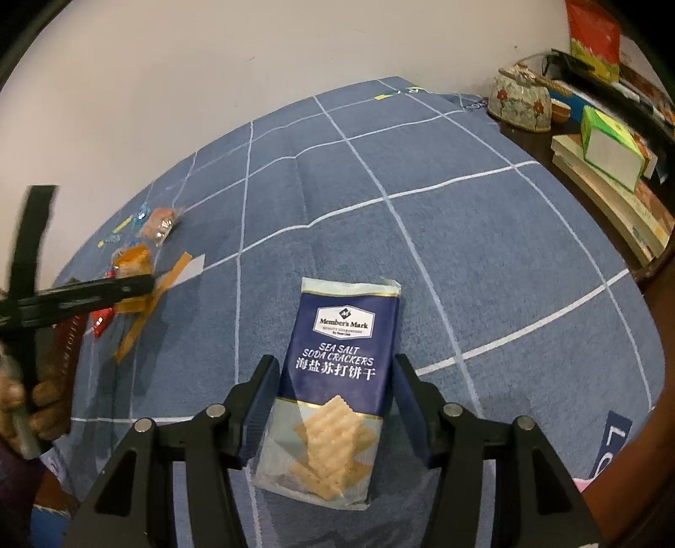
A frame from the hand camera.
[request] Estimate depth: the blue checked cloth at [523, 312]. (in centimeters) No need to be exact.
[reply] Estimated at 12 cm.
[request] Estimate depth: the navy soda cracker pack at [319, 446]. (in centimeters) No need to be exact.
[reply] Estimated at 9 cm.
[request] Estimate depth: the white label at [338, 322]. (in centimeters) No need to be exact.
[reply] Estimated at 12 cm.
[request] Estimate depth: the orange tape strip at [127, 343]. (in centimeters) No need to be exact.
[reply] Estimated at 20 cm.
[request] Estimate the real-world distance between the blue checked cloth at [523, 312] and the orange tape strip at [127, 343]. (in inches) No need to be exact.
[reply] Straight line: 13 in.
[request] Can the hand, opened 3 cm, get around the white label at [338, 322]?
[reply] Yep
